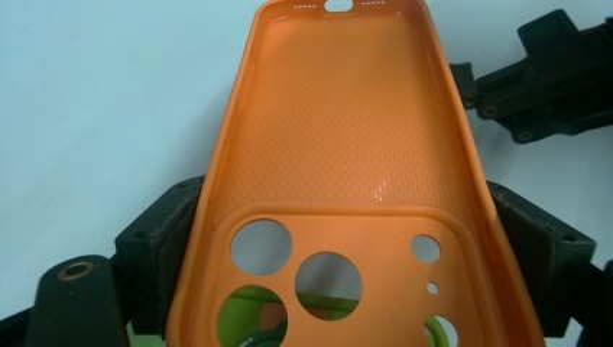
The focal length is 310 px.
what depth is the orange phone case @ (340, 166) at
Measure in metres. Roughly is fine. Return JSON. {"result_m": 0.09}
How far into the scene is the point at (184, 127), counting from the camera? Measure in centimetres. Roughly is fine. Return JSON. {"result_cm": 19}
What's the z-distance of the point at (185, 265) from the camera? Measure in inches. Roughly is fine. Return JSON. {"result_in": 3}
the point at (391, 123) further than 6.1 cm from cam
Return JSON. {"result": true}
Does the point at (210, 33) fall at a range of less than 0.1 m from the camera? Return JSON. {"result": false}
